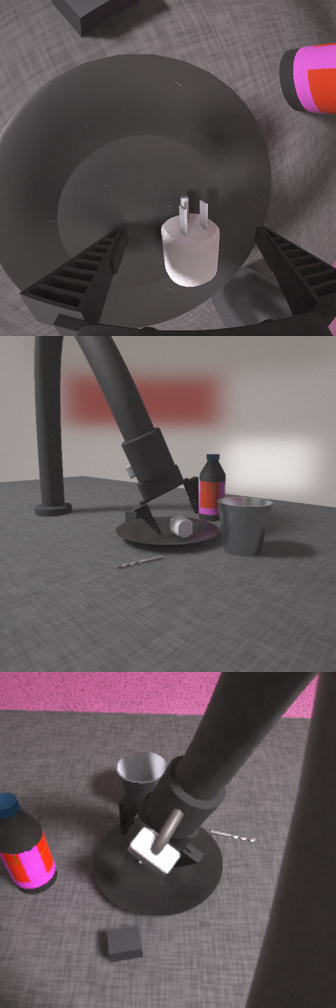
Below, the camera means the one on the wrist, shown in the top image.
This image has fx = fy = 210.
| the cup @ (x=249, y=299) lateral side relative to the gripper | right |
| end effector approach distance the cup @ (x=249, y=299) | 0.8 cm |
